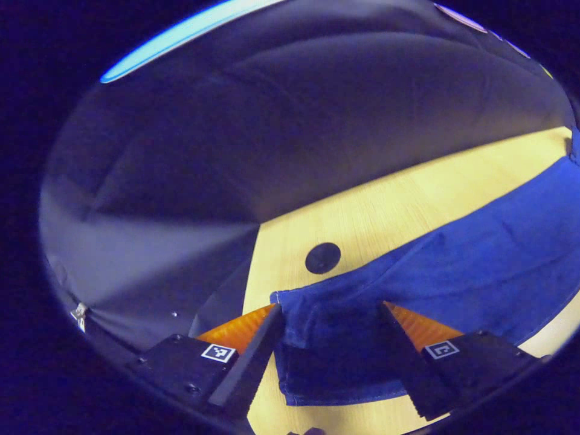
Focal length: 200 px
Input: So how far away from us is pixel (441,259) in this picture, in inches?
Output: 6.5 inches
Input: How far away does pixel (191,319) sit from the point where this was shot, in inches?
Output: 15.8 inches
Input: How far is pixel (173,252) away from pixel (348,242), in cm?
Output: 39.8 centimeters
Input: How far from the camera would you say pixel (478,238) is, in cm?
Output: 14.5 centimeters
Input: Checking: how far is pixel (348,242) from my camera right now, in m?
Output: 0.277 meters
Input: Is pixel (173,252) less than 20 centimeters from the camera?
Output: no
